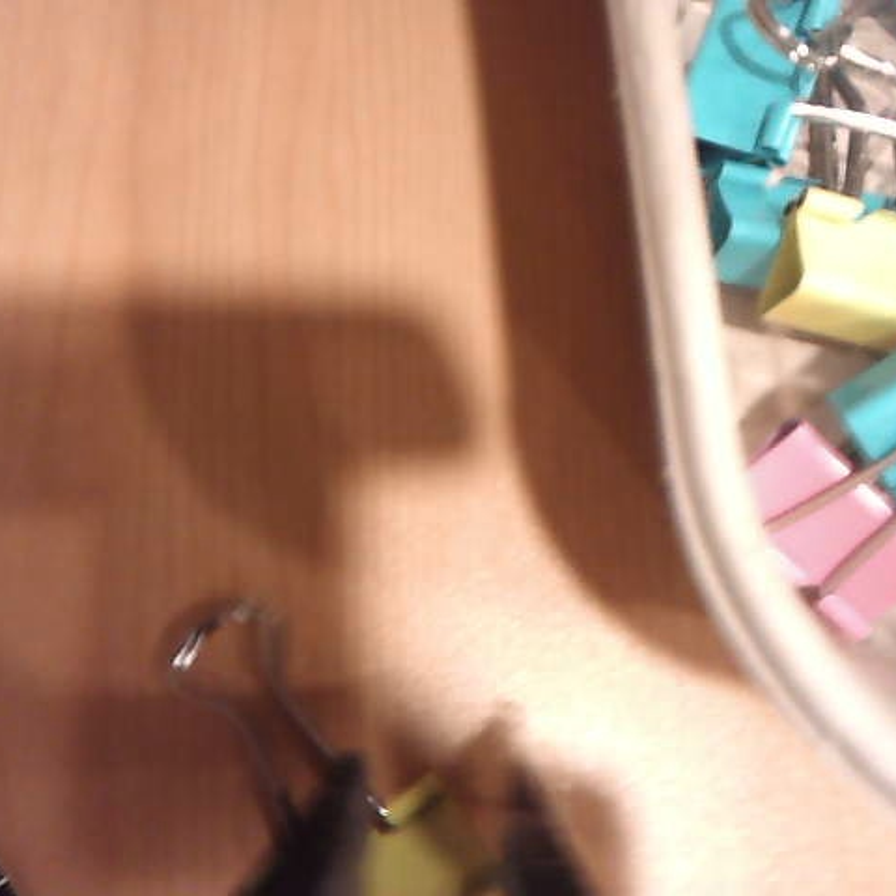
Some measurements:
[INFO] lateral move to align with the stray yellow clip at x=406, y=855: Left by 0.003 m.
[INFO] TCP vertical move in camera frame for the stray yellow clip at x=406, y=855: Down.
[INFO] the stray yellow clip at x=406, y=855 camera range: 0.101 m.
